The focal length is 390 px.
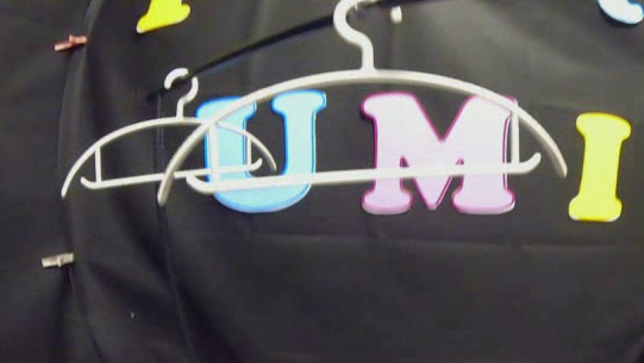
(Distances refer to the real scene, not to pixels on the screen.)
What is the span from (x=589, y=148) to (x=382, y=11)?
719 millimetres

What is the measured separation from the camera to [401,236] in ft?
2.66

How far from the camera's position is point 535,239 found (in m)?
0.76

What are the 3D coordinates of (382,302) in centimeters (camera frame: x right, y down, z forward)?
(13.1, 31.2, 81.6)

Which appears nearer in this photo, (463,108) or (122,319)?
(463,108)

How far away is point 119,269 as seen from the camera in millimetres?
983

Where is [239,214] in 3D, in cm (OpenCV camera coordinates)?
(-19.4, 8.2, 87.6)

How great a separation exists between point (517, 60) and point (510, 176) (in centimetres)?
31.9

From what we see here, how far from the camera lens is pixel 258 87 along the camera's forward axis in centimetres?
87.2

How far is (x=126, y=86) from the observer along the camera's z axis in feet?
3.01

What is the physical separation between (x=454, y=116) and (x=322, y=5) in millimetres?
445

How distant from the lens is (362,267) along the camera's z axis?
82.7 centimetres

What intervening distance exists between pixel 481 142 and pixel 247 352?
822 millimetres

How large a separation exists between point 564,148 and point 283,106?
0.66 m

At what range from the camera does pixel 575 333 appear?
72.5 centimetres

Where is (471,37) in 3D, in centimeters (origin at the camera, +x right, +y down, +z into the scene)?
(32.0, -39.3, 78.3)

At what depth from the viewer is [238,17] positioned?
34.33 inches

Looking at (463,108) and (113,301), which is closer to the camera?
(463,108)

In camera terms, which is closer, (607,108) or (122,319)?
(607,108)

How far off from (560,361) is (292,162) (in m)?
0.88

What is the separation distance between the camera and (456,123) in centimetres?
80.0
